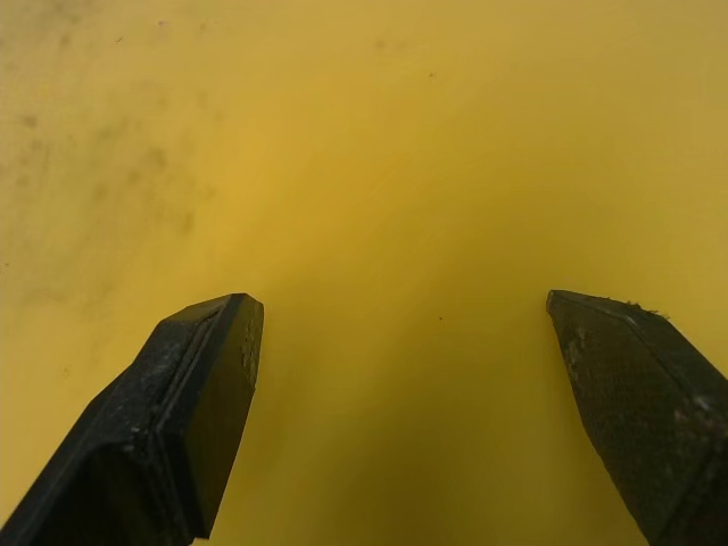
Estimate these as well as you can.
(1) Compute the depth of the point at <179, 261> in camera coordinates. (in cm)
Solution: 13.0
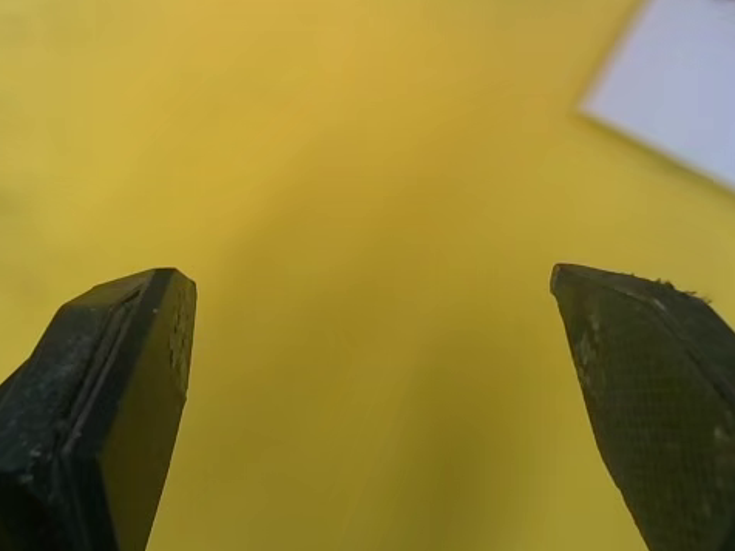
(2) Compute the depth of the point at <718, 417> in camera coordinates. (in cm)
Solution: 6.6
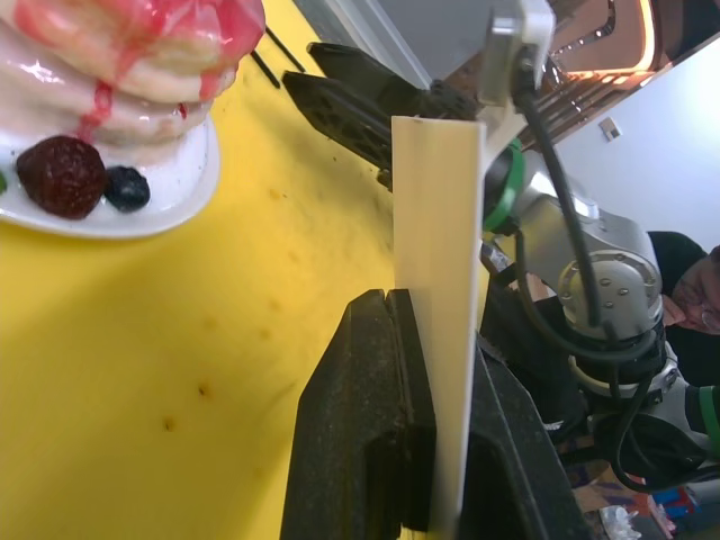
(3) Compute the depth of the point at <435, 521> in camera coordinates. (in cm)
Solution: 6.2
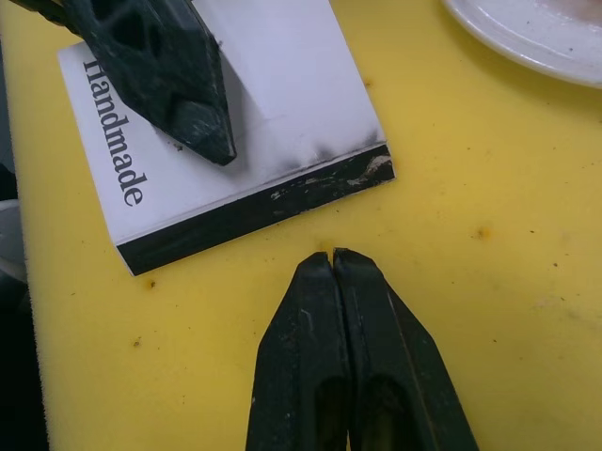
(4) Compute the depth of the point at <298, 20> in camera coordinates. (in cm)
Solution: 11.6
